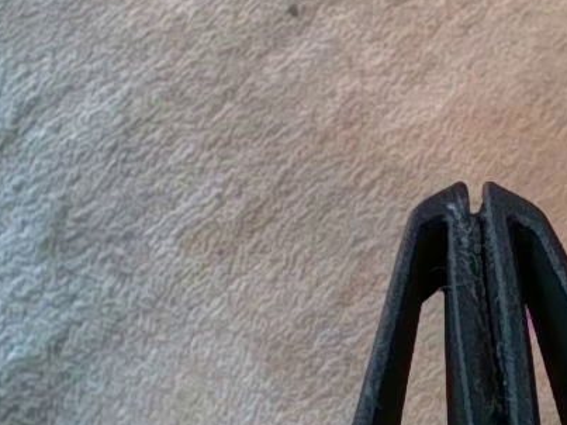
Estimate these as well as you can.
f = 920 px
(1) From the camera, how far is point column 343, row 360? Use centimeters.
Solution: About 68.5 cm.
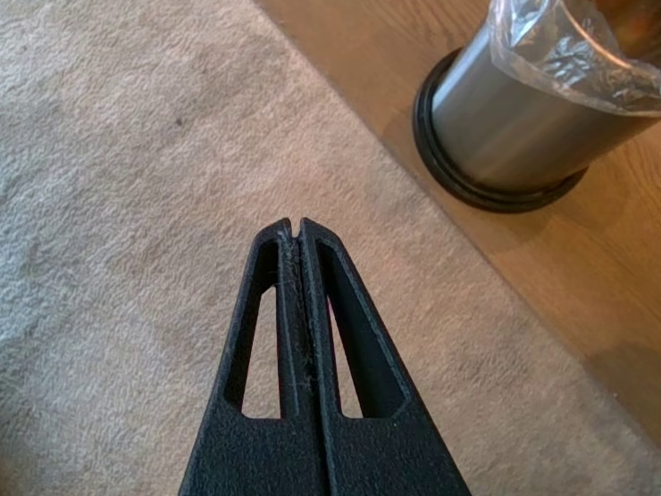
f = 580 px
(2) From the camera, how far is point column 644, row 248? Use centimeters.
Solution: About 80.3 cm.
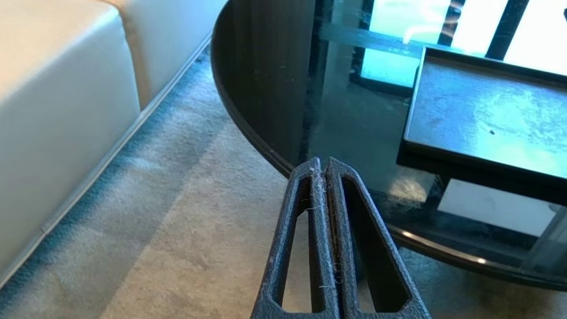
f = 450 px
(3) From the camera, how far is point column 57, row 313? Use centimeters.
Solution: About 85.8 cm.
